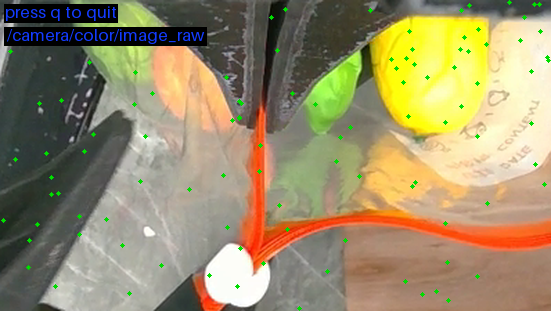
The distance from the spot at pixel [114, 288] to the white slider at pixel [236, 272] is 14.3 inches.
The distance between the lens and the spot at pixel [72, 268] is 19.4 inches.
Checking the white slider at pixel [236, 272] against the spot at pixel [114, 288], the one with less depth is the white slider at pixel [236, 272].
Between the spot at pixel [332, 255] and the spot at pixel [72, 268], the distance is 8.6 inches.
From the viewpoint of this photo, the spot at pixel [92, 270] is 19.4 inches away.
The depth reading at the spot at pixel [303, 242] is 18.2 inches.
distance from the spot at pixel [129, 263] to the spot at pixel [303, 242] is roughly 5.8 inches
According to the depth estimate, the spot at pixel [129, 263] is 19.1 inches from the camera.
